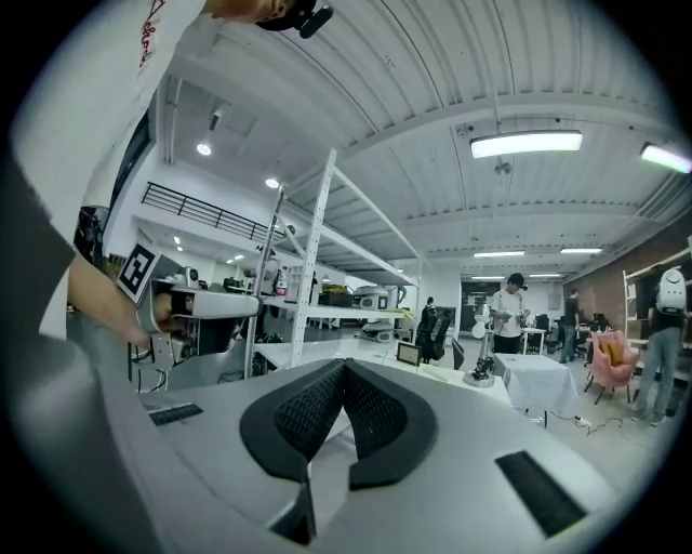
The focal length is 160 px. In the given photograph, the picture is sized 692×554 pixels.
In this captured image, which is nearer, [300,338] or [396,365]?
[300,338]

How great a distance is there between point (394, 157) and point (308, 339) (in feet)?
11.497

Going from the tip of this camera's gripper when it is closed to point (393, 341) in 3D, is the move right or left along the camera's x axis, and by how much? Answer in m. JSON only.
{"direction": "right", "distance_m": 0.628}

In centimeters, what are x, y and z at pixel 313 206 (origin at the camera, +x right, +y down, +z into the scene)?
(-28.9, -61.3, 134.3)

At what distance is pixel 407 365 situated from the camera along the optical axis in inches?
31.87

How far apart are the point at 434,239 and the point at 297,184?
377.8 cm

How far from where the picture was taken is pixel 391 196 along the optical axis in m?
2.546

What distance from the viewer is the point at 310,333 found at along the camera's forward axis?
3704 millimetres

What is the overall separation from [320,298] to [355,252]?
597 mm

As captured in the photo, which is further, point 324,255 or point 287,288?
point 324,255

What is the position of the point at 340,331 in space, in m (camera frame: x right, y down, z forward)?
(-0.166, 1.514, 4.329)

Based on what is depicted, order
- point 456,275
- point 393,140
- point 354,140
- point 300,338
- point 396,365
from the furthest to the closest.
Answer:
point 456,275, point 354,140, point 393,140, point 396,365, point 300,338

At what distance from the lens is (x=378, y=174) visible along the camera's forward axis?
6.934 feet

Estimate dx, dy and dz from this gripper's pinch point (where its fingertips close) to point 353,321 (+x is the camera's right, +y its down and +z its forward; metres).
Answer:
(0.230, 1.420, 5.047)

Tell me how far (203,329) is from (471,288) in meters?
6.513

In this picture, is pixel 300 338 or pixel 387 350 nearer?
pixel 300 338

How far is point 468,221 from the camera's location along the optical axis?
7.915 ft

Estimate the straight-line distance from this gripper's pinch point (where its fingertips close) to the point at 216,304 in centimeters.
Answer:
14.1

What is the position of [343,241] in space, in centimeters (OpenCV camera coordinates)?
(-1.7, -20.3, 94.4)

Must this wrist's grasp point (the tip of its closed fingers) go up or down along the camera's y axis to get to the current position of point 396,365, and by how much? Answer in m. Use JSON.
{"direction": "down", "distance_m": 0.433}

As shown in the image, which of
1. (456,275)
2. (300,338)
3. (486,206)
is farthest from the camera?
(456,275)

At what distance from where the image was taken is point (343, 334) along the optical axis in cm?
404.0

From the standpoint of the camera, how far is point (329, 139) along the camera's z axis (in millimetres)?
1604

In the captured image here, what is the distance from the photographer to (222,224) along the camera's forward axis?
200.18 inches

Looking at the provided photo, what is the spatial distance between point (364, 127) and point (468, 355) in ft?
16.263

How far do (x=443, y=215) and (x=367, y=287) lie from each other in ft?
7.169

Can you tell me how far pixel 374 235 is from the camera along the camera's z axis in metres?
1.793
